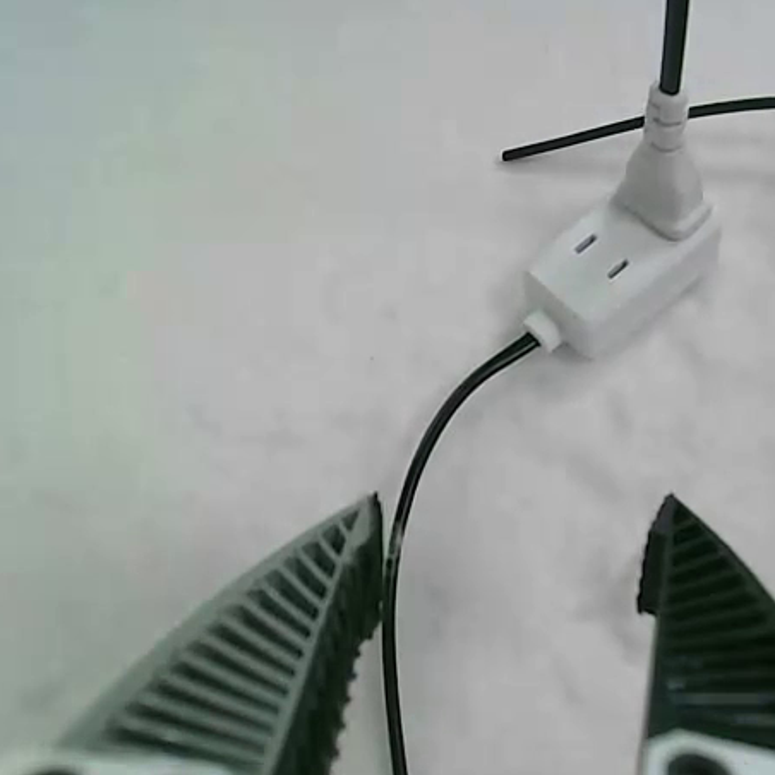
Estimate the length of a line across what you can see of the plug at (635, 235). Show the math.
Actual size ≈ 3.4 cm
Opposite edges: (595, 208), (698, 278)
Apparent size = √((698 − 595)² + (278 − 208)²) = 125 px
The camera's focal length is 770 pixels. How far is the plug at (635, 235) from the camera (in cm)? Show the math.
Depth = focal length × actual size / apparent size = 770 × 3.4 / 125 = 20.9 cm
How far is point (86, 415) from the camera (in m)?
0.241
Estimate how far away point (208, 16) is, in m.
0.305
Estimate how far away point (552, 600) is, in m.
0.184
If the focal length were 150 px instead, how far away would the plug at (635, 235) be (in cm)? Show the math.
Depth = focal length × actual size / apparent size = 150 × 3.4 / 125 = 4.1 cm
